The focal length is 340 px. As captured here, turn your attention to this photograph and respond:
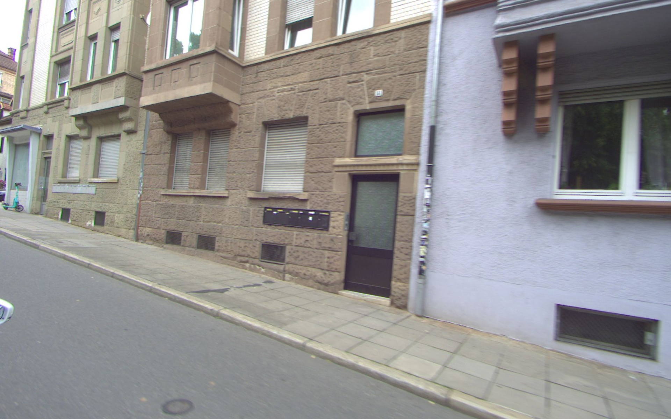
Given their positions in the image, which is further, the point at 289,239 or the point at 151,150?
the point at 151,150

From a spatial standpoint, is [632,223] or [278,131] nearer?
[632,223]

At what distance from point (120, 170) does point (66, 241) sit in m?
3.12

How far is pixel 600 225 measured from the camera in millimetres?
4824

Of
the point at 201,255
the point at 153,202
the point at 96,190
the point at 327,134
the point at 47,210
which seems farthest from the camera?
the point at 47,210

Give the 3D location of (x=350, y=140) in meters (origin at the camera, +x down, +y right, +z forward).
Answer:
(-1.53, 0.28, 6.95)

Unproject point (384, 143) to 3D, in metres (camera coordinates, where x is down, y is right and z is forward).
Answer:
(-1.41, 0.93, 6.71)

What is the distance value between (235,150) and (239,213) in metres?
1.56

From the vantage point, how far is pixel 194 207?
937 cm

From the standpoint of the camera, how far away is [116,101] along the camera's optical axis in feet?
36.1

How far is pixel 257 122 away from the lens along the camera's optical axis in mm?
8320

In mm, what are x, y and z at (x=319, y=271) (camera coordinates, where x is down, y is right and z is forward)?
(1050, -352, 7096)

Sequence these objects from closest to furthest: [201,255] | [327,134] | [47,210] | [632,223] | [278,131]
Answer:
[632,223], [327,134], [278,131], [201,255], [47,210]

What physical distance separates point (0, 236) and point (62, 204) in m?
4.76

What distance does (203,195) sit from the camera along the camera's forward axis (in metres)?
9.24

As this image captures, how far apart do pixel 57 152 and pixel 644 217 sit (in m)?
18.6

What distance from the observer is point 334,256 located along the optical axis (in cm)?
694

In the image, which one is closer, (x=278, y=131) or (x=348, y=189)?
(x=348, y=189)

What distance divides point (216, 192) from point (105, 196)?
229 inches

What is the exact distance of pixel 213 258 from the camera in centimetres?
881

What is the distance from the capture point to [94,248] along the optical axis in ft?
28.5

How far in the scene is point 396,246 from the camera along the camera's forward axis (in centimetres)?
644

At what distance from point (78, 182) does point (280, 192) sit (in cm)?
1011
